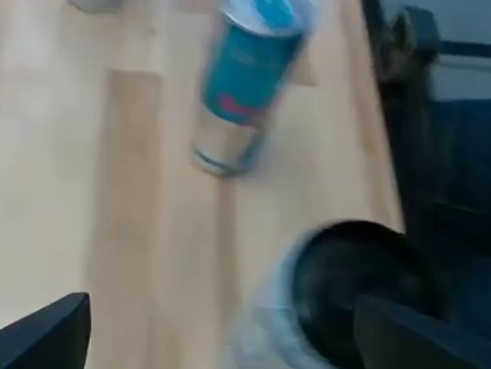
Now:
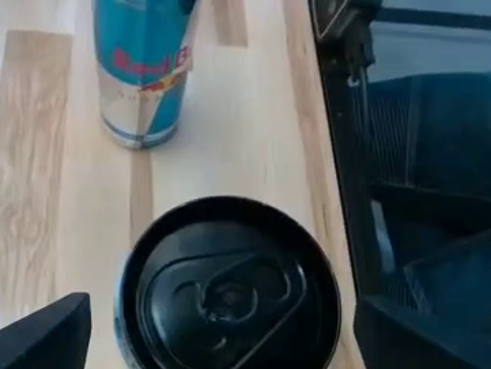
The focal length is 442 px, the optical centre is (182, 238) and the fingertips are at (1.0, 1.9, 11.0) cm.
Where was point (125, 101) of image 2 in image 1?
[219, 135]
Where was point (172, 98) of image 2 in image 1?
[257, 133]
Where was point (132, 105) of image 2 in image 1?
[224, 138]
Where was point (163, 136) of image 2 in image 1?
[247, 165]
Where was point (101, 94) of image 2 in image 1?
[197, 129]
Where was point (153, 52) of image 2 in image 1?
[257, 98]
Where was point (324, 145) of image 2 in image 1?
[384, 174]
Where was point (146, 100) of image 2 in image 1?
[237, 134]
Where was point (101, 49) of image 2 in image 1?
[208, 94]
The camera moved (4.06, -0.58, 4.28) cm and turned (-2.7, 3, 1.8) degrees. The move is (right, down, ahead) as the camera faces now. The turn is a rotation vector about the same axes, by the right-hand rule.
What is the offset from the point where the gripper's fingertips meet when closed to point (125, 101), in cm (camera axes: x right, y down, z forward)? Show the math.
In image 1: (219, 135)
Lens distortion: small
With the camera's turn undone = (219, 135) rotated by (2.7, -3, -1.8) degrees = (192, 112)
Disparity in x = 192 - 125 = 67 px
Pixels from centre = 192 - 182 = 10 px
Depth = (focal length · move right - pixels from centre · move ahead) / disparity = (442 · 4.06 - 10 · 4.28) / 67 = (1794.52 - 42.8) / 67 = 1751.72 / 67 = 26.1 cm
Right of the camera = (x - centre x) · depth / focal length = (125 - 182) · 26.1 / 442 = -3.4 cm
Down from the camera = (y - centre y) · depth / focal length = (101 - 238) · 26.1 / 442 = -8.1 cm
From the fingertips = (right, down, depth) - fingertips = (-3.4, -8.1, 26.1) - (1.0, 1.9, 11.0) = (-4.4, -10.0, 15.1) cm
If I closed now, would that point be between the fingertips? no
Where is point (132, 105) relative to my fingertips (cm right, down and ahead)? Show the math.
In image 1: (224, 138)
Lens distortion: small
With the camera's turn undone = (224, 138) rotated by (2.7, -3, -1.8) degrees = (198, 115)
Disparity in x = 198 - 132 = 66 px
Pixels from centre = 198 - 182 = 16 px
Depth = (focal length · move right - pixels from centre · move ahead) / disparity = (442 · 4.06 - 16 · 4.28) / 66 = (1794.52 - 68.48) / 66 = 1726.04 / 66 = 26.2 cm
Right of the camera = (x - centre x) · depth / focal length = (132 - 182) · 26.2 / 442 = -3.0 cm
Down from the camera = (y - centre y) · depth / focal length = (105 - 238) · 26.2 / 442 = -7.9 cm
From the fingertips = (right, down, depth) - fingertips = (-3.0, -7.9, 26.2) - (1.0, 1.9, 11.0) = (-4.0, -9.8, 15.2) cm
If I closed now, would that point be between the fingertips? no
